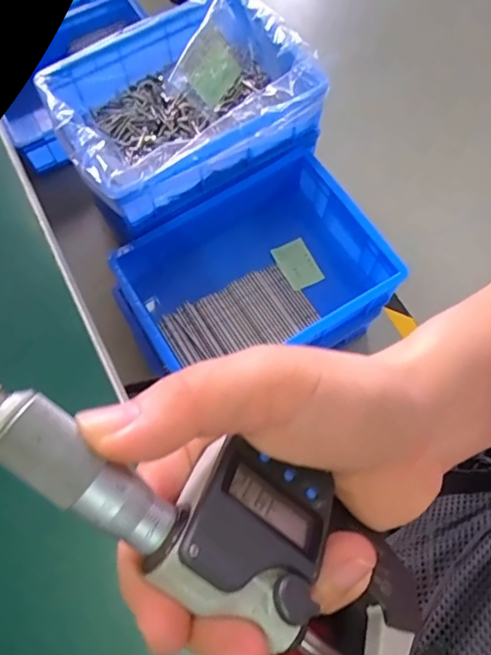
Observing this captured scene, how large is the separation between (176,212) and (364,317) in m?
0.376

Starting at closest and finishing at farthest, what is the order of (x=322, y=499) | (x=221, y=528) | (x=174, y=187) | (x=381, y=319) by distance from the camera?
1. (x=221, y=528)
2. (x=322, y=499)
3. (x=174, y=187)
4. (x=381, y=319)

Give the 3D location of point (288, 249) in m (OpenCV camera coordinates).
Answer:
(0.076, -0.139, 0.917)

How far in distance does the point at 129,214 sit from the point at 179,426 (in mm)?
723

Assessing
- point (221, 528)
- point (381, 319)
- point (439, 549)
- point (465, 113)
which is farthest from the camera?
point (465, 113)

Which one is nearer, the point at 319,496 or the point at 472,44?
the point at 319,496

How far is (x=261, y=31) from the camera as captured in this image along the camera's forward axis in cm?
87.9

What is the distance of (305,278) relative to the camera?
92.5cm

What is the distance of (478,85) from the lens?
4.940 ft

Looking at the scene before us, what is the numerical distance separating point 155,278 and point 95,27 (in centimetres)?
60.9

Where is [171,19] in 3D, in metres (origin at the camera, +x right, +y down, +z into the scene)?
(-0.119, -0.499, 0.844)

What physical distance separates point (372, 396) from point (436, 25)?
170.1cm

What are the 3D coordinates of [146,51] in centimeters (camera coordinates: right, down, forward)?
(-16.6, -46.2, 87.0)

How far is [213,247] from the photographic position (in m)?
0.944

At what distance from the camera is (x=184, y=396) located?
13.0cm

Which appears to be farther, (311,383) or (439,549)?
(439,549)

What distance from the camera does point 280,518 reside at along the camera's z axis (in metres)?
0.147

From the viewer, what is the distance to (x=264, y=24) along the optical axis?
0.848 m

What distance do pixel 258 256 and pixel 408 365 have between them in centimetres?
83.0

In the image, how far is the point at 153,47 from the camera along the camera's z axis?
0.869m

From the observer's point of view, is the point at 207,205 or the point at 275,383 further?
the point at 207,205

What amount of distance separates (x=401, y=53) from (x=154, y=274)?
123.1 cm

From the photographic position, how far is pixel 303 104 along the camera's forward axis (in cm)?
80.4
